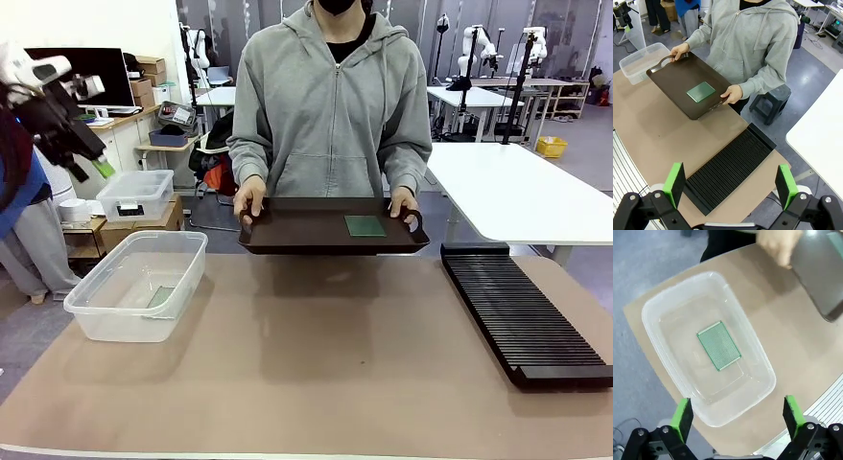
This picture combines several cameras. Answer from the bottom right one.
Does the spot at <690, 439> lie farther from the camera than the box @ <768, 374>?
Yes.
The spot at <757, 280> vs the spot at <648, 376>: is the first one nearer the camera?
Yes.
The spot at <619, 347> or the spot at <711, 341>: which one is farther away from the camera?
The spot at <619, 347>.
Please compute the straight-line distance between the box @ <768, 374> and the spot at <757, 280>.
Approx. 11.4 in.
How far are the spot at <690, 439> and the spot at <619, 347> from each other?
Approx. 37.7 in.
